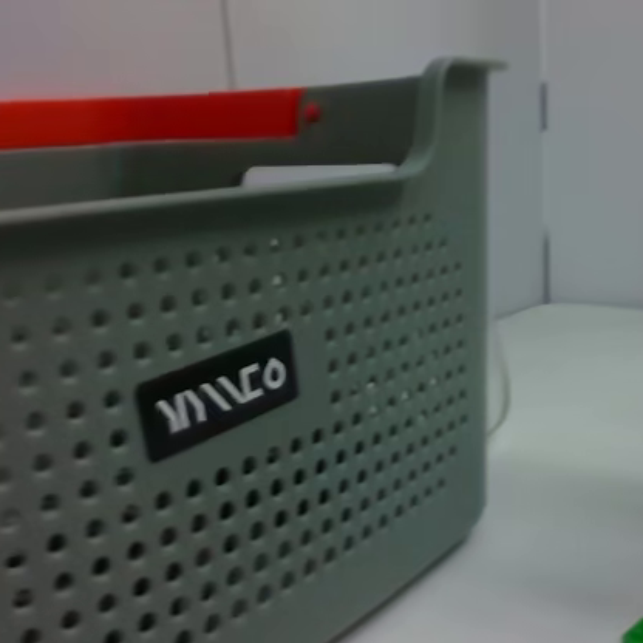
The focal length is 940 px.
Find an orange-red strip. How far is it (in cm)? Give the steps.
Pixel: (254, 115)
Opposite edges: (106, 99), (108, 142)
Size in the image = sqrt((108 - 106)^2 + (142 - 99)^2) = 43 px
Physical size ≈ 2.2 cm
Depth = focal length * physical size / size in the image = 940 * 2.2 / 43 = 48.1 cm
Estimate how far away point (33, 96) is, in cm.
48.3
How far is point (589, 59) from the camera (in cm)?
85.0
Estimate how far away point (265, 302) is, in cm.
27.1
